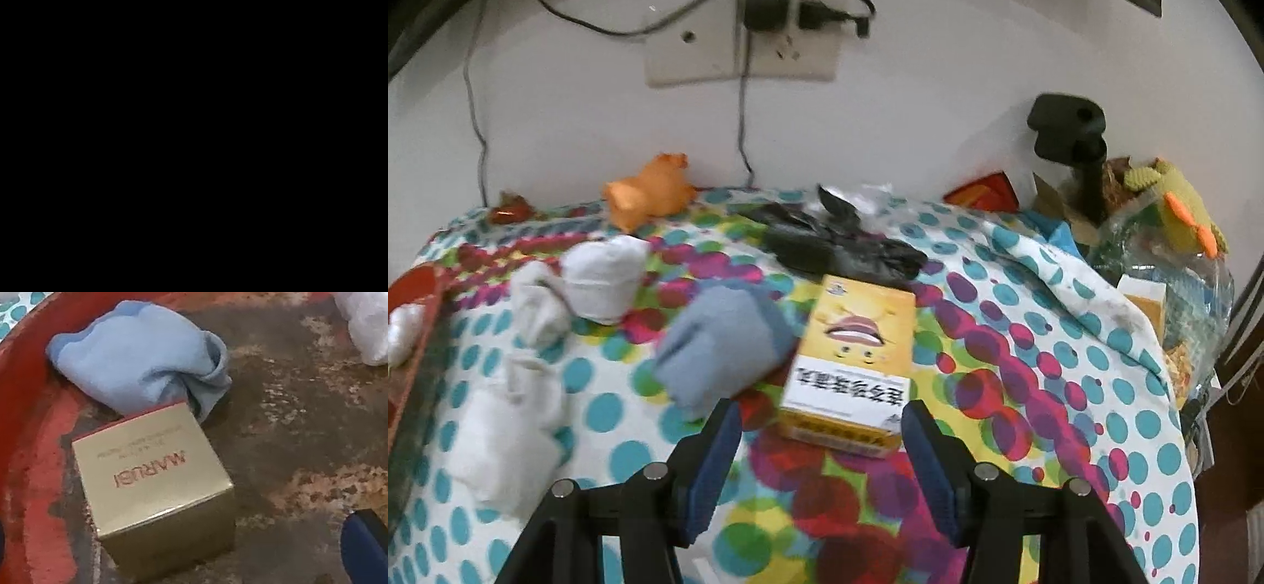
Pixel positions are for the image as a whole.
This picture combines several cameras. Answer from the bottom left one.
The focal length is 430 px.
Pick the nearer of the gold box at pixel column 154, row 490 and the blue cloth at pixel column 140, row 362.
The gold box
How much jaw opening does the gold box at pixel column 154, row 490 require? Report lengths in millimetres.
44mm
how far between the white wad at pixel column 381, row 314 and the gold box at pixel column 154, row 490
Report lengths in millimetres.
142mm
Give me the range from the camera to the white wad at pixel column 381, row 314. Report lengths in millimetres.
189mm
